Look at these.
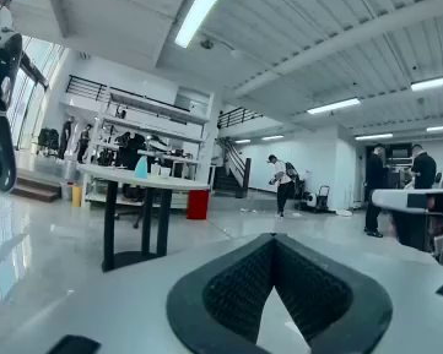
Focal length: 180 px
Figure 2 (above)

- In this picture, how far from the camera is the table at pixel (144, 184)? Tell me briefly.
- 1.05 m.
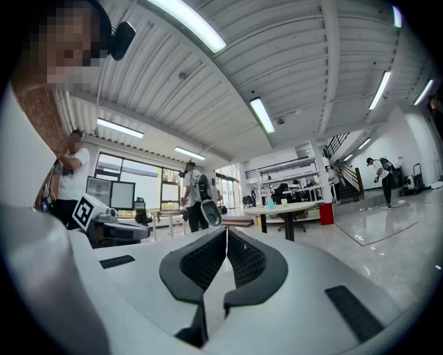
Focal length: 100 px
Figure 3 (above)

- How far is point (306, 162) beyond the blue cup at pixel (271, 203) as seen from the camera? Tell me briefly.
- 1.68 m farther.
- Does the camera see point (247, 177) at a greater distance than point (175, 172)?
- Yes.
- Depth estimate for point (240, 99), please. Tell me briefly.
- About 1.75 m from the camera.
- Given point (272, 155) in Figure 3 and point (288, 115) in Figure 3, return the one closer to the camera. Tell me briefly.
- Closer: point (288, 115) in Figure 3
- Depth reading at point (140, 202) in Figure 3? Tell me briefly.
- Maybe 2.88 m.
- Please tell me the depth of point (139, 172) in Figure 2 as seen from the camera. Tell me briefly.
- Looks like 1.23 m.
